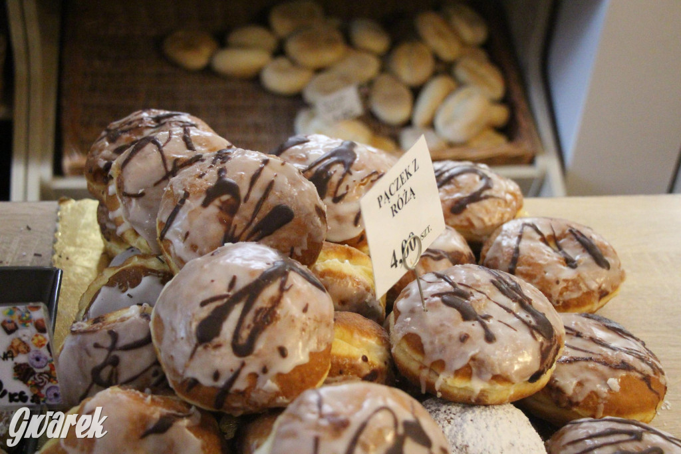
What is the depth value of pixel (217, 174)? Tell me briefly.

Pixel (217, 174) sits 49.8 centimetres from the camera.

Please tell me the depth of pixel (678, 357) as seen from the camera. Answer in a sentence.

From where the picture was taken, pixel (678, 357) is about 61.2 centimetres away.

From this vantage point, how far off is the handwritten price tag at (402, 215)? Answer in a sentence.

Measured from the camera, the handwritten price tag at (402, 215) is 47.5 centimetres away.

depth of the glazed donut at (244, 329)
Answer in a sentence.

The glazed donut at (244, 329) appears at a camera distance of 43.8 centimetres.

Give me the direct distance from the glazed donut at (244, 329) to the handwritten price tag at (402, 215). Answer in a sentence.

The direct distance between the glazed donut at (244, 329) and the handwritten price tag at (402, 215) works out to 10.4 centimetres.

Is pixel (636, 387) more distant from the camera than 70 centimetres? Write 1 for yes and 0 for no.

0

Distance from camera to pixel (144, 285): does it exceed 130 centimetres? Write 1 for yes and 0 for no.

0

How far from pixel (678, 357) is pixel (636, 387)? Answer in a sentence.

The real-world distance between pixel (636, 387) and pixel (678, 357) is approximately 10.3 centimetres.

